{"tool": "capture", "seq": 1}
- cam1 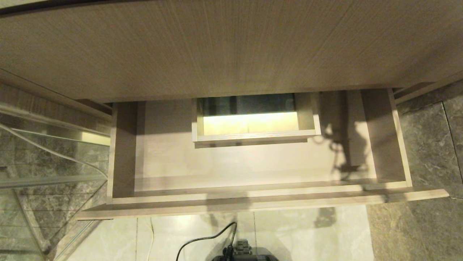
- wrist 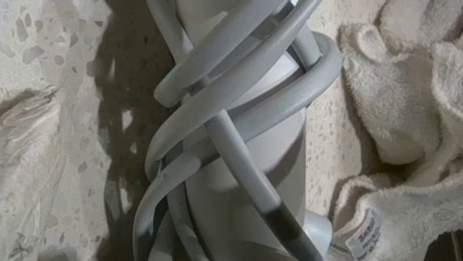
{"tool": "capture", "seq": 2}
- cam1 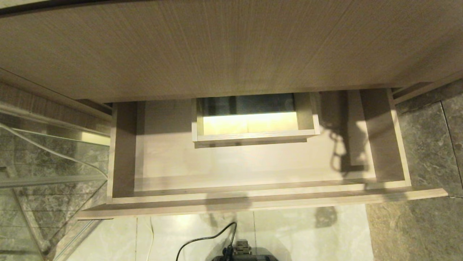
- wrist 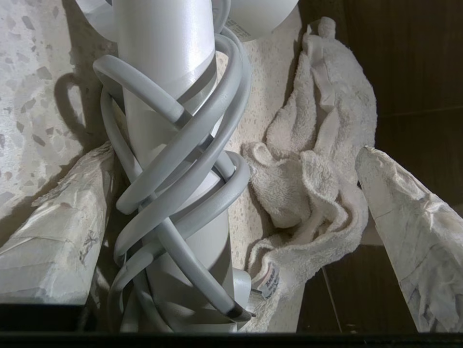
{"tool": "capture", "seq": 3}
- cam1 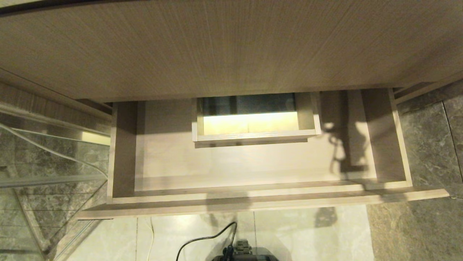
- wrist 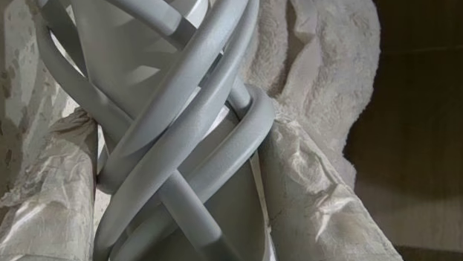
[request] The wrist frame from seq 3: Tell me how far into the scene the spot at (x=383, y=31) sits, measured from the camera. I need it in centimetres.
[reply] 57.1
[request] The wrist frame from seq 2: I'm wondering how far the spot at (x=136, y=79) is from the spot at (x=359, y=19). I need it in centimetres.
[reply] 46.4
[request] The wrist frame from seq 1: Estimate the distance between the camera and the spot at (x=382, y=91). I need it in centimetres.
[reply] 25.8
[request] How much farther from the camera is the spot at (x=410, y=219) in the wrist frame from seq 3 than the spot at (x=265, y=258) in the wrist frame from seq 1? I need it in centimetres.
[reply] 27.8
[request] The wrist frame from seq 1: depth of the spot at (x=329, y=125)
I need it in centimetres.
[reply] 25.4
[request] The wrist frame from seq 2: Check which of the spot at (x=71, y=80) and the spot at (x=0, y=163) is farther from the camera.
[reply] spot at (x=71, y=80)
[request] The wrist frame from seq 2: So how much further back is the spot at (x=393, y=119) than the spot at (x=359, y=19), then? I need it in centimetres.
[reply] 7.4
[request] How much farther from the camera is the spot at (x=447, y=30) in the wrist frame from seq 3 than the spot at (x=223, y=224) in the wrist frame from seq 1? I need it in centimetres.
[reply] 42.1
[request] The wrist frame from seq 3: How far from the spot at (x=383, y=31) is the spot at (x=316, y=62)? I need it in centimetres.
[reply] 25.8
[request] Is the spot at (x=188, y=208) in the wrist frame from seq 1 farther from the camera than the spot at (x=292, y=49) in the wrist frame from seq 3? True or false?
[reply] False
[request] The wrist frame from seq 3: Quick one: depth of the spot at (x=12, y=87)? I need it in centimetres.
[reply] 14.9
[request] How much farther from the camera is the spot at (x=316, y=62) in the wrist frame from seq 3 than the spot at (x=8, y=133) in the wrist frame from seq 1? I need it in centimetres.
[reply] 24.9
